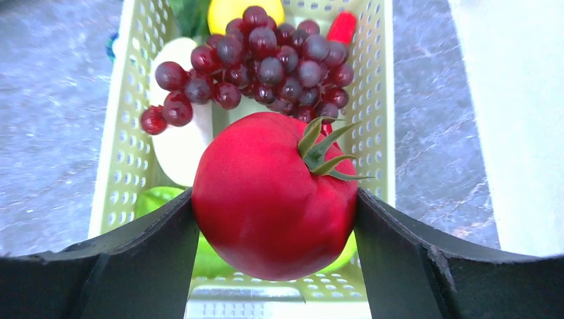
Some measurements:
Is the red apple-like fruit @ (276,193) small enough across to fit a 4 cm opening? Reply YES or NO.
NO
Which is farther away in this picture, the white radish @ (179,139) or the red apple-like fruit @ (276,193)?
Probably the white radish.
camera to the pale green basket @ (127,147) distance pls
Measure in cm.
Somewhere near 21.4 cm.
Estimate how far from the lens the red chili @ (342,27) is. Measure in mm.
It's about 287 mm away.
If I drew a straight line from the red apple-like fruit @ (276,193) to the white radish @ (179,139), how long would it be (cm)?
Straight line: 15.0 cm.
